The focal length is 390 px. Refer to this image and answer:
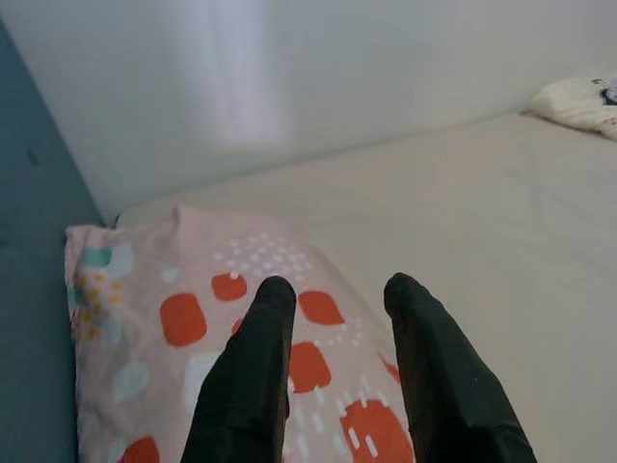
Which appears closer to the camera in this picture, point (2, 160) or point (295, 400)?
point (295, 400)

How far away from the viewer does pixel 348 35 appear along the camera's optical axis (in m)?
0.884

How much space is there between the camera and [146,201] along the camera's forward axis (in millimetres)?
899

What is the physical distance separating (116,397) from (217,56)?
0.672 metres

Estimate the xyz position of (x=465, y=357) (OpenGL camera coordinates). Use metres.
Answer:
(0.028, -0.023, -0.072)

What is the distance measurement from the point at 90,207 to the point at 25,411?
1.802ft

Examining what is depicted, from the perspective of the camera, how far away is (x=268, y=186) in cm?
90.9

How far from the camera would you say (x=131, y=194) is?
2.890 feet

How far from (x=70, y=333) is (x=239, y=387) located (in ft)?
1.656

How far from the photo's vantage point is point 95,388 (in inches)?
15.78

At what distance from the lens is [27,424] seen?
31.4 cm

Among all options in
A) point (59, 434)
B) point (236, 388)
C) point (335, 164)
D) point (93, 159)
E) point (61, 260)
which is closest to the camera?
point (236, 388)

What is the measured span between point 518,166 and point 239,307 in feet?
2.644

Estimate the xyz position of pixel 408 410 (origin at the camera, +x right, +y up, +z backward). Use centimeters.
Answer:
(2.0, -3.7, -8.1)

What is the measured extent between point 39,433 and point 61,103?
0.627 m

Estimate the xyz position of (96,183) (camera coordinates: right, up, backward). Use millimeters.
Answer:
(-461, 103, -837)

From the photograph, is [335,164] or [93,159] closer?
[93,159]

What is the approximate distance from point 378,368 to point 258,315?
0.372 meters

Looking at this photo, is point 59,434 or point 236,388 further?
point 59,434

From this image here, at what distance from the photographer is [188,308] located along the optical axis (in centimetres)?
44.1

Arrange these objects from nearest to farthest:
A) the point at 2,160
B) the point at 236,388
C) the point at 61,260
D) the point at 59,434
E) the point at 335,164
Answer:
1. the point at 236,388
2. the point at 59,434
3. the point at 2,160
4. the point at 61,260
5. the point at 335,164

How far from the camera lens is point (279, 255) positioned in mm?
543

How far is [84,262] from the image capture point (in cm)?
51.7
